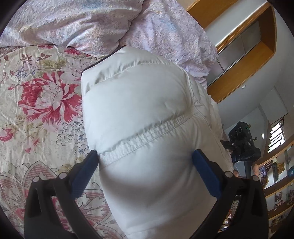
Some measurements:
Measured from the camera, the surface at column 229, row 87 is one hundred twenty-six centimetres away.
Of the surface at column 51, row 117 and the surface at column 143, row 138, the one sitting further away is the surface at column 51, row 117.
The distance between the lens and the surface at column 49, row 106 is thirteen centimetres.
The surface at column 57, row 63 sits seventeen centimetres from the camera.
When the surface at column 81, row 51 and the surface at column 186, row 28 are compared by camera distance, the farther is the surface at column 186, row 28.
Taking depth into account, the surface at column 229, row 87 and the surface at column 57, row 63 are one hundred eighty-one centimetres apart.
